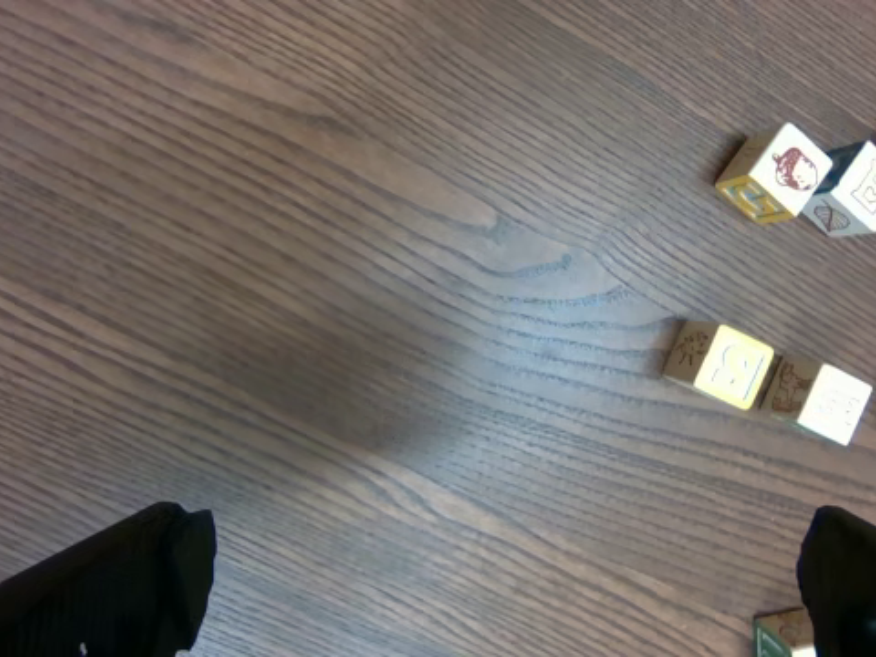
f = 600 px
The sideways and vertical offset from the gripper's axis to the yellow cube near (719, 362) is 10 centimeters right and 6 centimeters down.
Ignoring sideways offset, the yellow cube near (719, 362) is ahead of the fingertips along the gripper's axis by 16 centimeters.
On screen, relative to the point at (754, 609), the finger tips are higher.
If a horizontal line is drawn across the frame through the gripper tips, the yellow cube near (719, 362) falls above it.
